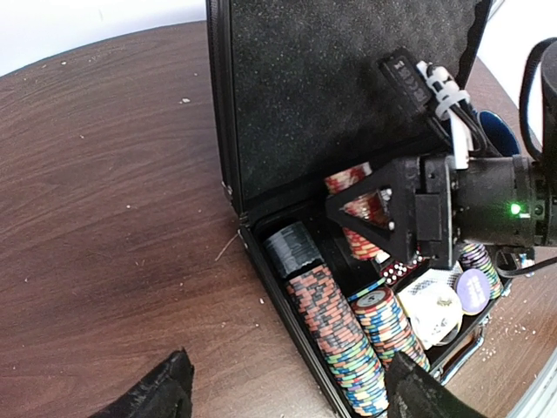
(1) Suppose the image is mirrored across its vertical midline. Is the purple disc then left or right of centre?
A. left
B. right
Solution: A
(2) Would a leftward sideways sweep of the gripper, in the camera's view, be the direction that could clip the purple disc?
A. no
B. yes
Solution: A
